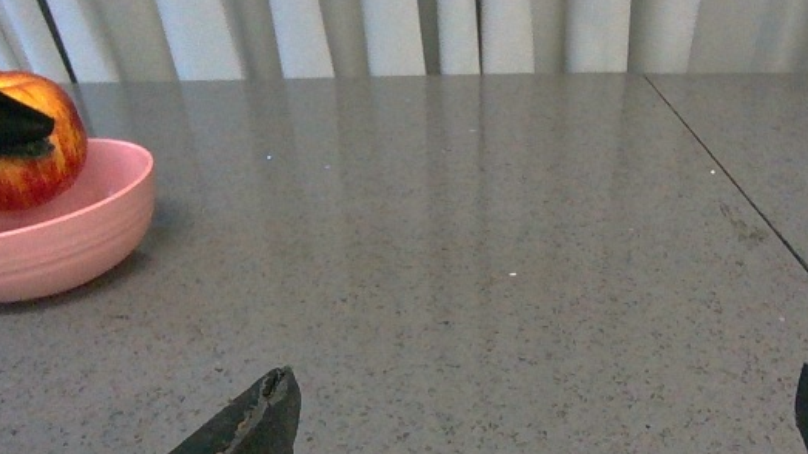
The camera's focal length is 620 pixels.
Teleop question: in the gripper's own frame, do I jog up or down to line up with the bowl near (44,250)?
Down.
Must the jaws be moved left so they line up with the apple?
Yes.
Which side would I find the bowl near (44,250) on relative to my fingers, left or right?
Left.
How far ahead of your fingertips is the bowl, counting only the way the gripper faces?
18.2 centimetres.
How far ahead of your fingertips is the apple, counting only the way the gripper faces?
21.6 centimetres.
